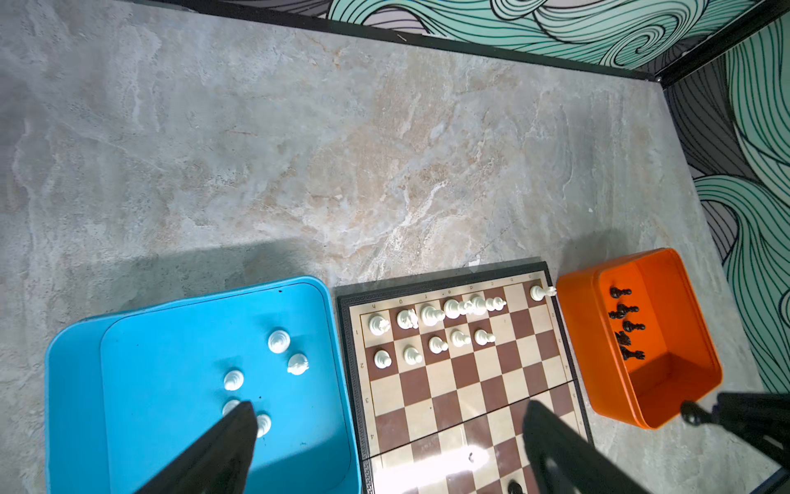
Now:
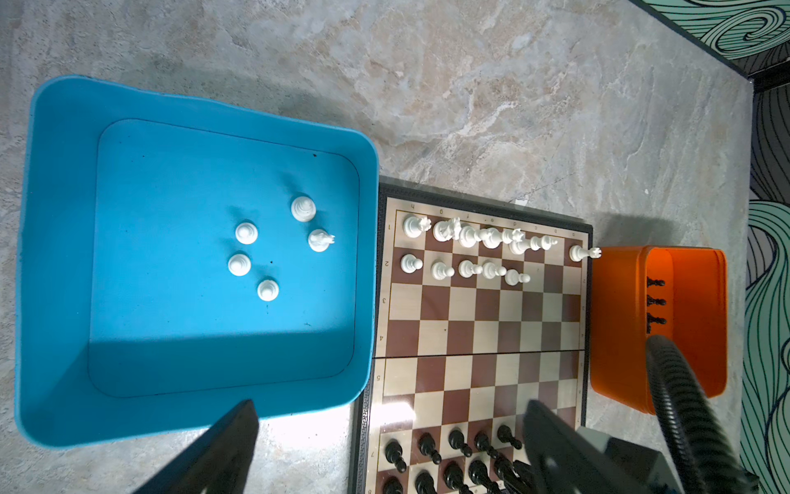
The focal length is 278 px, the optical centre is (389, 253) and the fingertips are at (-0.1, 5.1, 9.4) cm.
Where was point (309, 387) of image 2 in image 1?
out of view
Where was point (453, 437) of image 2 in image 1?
out of view
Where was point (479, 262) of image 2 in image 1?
[447, 334]
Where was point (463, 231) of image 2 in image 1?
[424, 313]
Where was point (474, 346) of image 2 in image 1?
[462, 413]
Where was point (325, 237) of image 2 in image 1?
[302, 359]
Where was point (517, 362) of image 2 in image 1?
[508, 414]
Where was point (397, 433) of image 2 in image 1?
out of view
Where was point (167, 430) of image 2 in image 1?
out of view
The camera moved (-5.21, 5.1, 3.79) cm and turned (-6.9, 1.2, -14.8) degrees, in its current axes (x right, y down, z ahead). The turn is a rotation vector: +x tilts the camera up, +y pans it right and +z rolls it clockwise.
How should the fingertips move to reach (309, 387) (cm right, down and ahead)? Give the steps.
Same point in image 1: out of view, so can't triangulate
Estimated depth ≈ 21.9 cm
Right of the camera ≈ -6.3 cm
Down from the camera ≈ 9.8 cm
From the fingertips = (right, down, depth) - fingertips = (-6.3, 9.8, 21.9) - (-0.1, 5.1, 9.4) = (-6.2, 4.7, 12.5) cm
Between the fingers? no
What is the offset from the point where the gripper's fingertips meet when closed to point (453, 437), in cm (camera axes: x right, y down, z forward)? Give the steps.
Same point in image 1: out of view, so can't triangulate
Estimated depth ≈ 26.6 cm
Right of the camera ≈ 6.1 cm
Down from the camera ≈ 16.4 cm
From the fingertips = (right, down, depth) - fingertips = (6.1, 16.4, 26.6) - (-0.1, 5.1, 9.4) = (6.2, 11.3, 17.2) cm
Between the fingers? no
